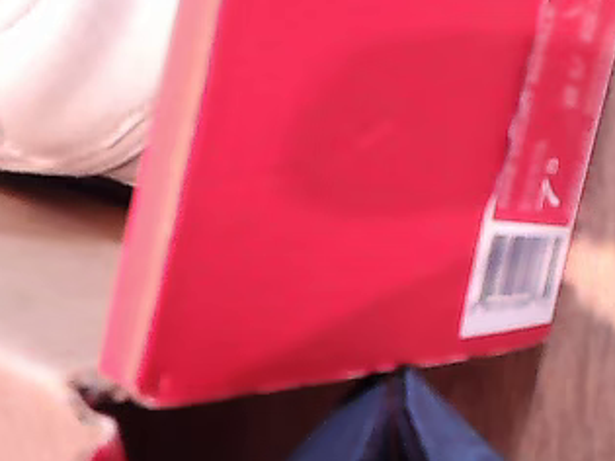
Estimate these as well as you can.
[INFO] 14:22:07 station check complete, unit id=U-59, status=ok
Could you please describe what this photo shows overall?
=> A flat item with pale edges and a barcode label on its back fills most of the view, tilted slightly to one side. A rounded white object is at the upper left, and a wood-like surface shows at the right. The image is rather blurry, and a dark blue shape pokes in at the bottom edge.
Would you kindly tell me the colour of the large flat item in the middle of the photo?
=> It is red.
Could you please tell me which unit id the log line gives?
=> U-59
Let me know the depth of the surface at (328, 264). Tell me briefly.
=> Looks like 0.112 metres.
what depth is the point at (387, 55) at
Tell me briefly.
=> Its depth is about 0.110 metres.
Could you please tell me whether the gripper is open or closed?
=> I can't tell for certain, because the gripper's jaws can't be made out clearly in this photo.
